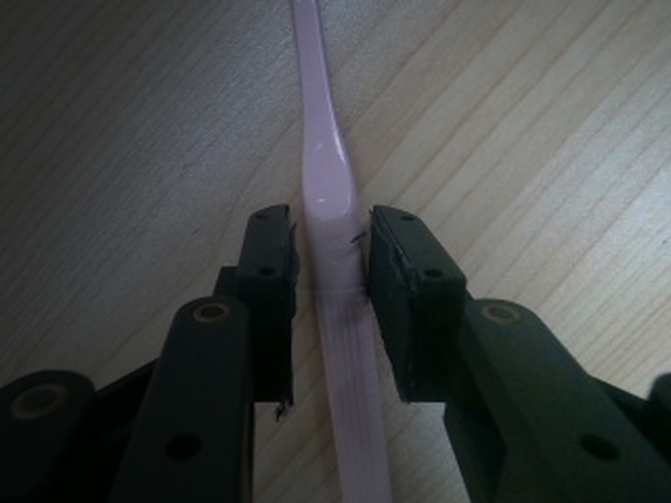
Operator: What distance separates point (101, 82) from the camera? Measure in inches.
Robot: Looking through the camera, point (101, 82) is about 4.1 in away.
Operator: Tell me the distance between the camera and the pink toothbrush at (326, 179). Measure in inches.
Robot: The distance from the camera to the pink toothbrush at (326, 179) comes out to 4.3 in.
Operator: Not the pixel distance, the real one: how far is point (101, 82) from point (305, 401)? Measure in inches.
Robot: A straight line from point (101, 82) to point (305, 401) would be 3.7 in long.
